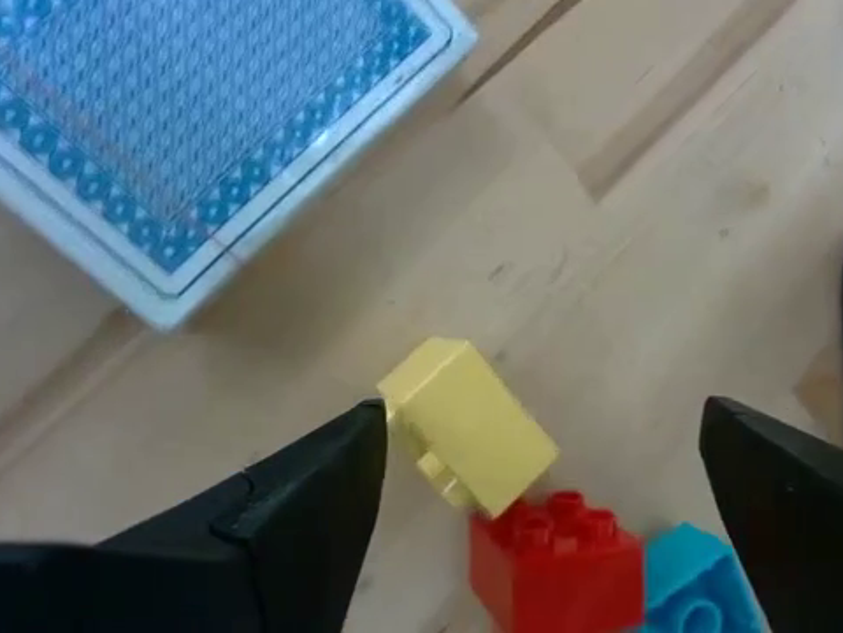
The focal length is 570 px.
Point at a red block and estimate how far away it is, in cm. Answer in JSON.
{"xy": [557, 579], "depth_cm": 12.1}
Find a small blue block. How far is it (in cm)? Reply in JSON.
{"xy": [698, 589], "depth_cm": 14.9}
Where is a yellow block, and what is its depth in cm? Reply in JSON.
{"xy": [483, 449], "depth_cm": 11.4}
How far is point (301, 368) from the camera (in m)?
0.13
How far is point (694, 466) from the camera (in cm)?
17.0
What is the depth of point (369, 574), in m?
0.14
